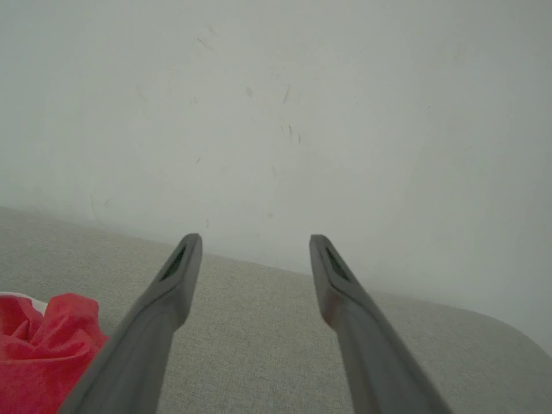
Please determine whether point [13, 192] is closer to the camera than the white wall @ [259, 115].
no

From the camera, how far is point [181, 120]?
52.7 cm

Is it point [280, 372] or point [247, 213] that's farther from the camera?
point [247, 213]

